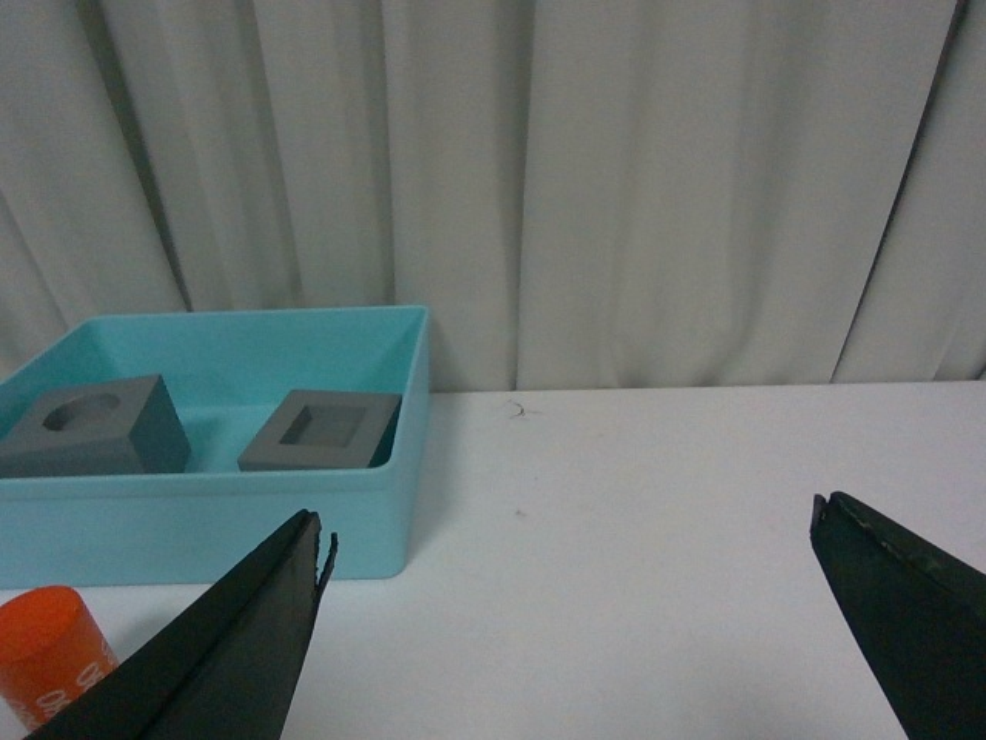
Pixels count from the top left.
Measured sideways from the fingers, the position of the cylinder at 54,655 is 222 mm to the left.
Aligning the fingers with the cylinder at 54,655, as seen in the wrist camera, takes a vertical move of 195 mm down.
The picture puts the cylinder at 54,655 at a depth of 295 mm.
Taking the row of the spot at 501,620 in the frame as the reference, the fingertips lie above it.
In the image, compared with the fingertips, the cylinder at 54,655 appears lower.
